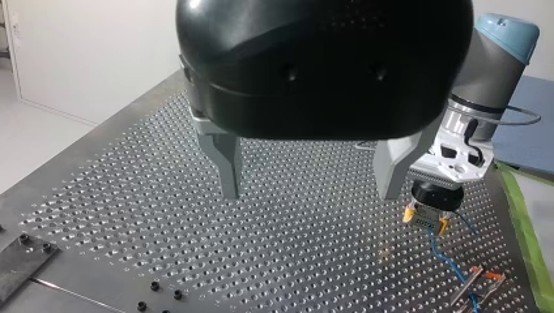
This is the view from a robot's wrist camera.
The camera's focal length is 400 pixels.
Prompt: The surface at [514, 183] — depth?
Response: Somewhere near 922 millimetres.

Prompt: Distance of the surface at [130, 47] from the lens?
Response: Roughly 1592 millimetres.

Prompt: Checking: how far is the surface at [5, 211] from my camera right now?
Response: Approximately 517 millimetres.

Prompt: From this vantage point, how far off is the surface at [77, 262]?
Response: I'd estimate 483 millimetres.

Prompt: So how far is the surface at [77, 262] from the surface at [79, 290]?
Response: The distance is about 41 millimetres.

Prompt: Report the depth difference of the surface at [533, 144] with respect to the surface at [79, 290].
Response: Around 618 millimetres deeper.

